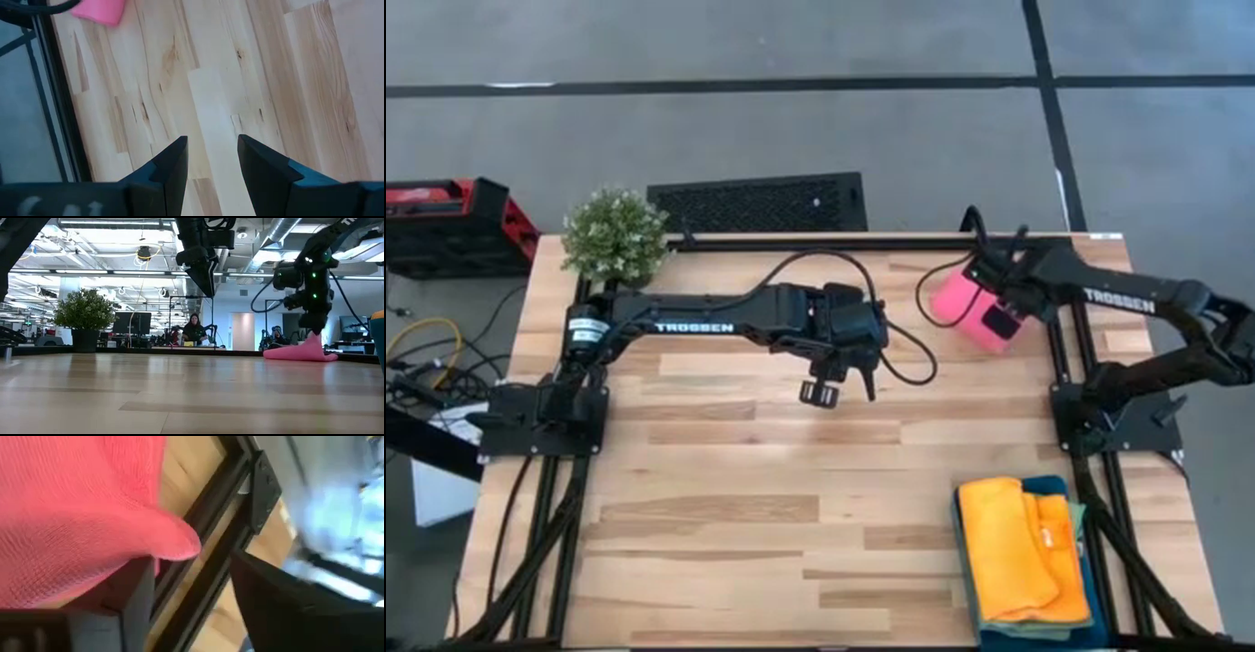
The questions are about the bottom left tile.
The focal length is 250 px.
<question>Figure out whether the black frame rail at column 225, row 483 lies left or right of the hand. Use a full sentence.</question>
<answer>To center on the black frame rail at column 225, row 483, the arm must translate right.</answer>
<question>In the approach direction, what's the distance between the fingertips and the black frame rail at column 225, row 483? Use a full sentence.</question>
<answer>The axial distance from the jaws to the black frame rail at column 225, row 483 is 12.6cm.</answer>
